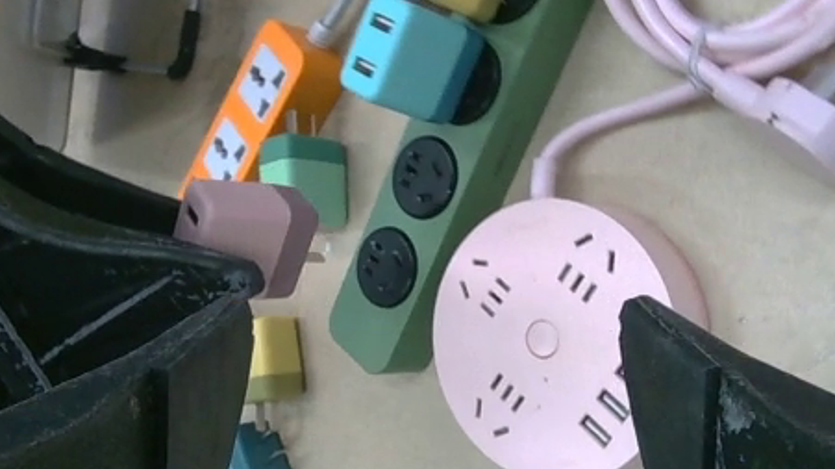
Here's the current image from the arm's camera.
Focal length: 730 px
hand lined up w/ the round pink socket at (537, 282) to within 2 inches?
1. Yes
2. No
2
